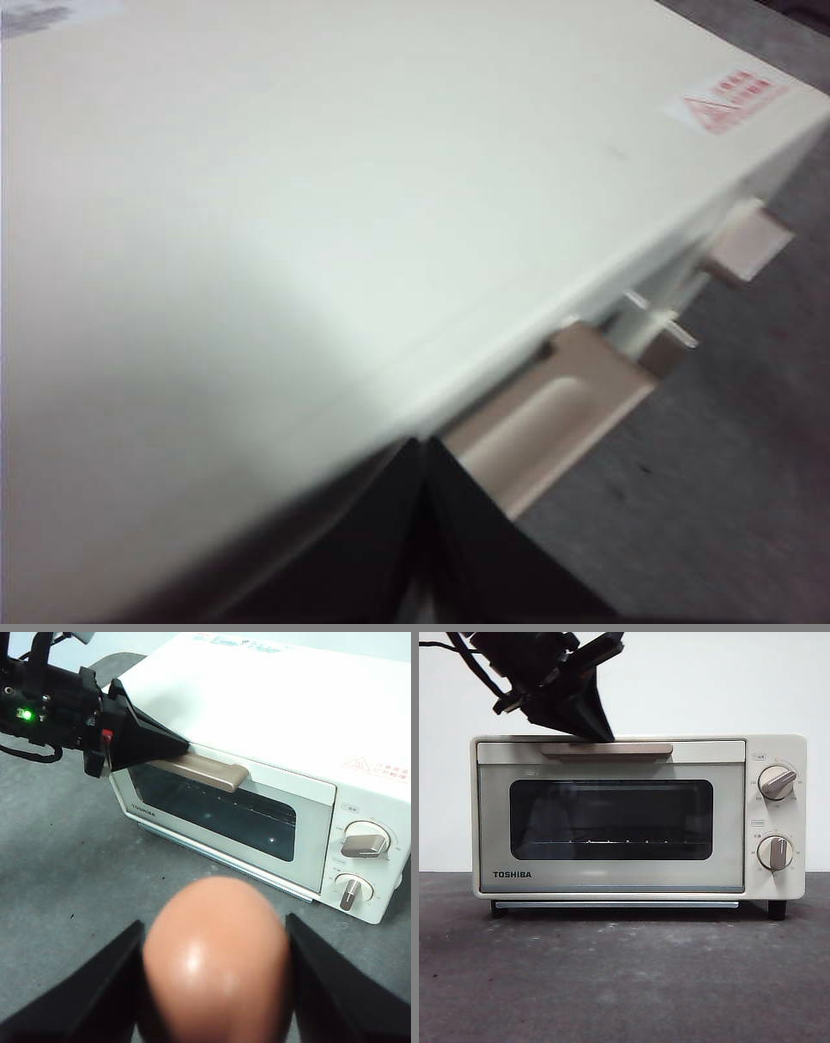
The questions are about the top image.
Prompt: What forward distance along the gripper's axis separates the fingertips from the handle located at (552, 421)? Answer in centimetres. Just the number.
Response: 1.4

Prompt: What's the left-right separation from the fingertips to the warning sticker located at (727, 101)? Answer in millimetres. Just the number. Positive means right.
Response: 100

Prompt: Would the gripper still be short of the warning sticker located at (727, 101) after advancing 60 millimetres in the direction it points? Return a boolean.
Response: True

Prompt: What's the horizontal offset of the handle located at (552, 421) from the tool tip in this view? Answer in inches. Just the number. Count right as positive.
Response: 1.1

